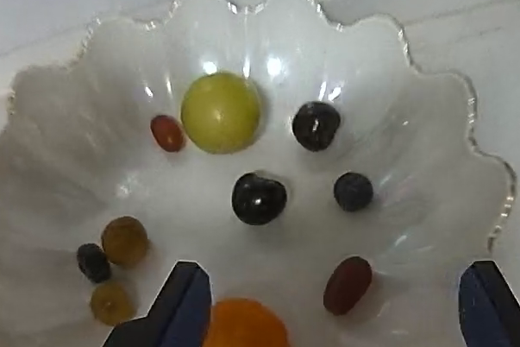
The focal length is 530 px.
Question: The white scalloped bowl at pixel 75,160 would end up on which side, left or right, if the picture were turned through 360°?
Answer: left

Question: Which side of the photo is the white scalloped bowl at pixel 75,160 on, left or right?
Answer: left

